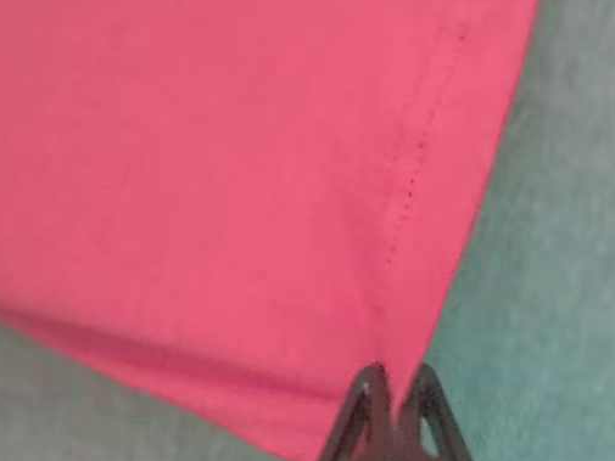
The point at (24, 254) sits 153 millimeters from the camera.
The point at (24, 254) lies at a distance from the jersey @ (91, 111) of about 38 millimeters.
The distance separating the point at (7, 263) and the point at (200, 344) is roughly 52 millimeters.
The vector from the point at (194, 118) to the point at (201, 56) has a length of 15 millimeters.
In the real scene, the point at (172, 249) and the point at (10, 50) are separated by 63 millimeters, point to point.
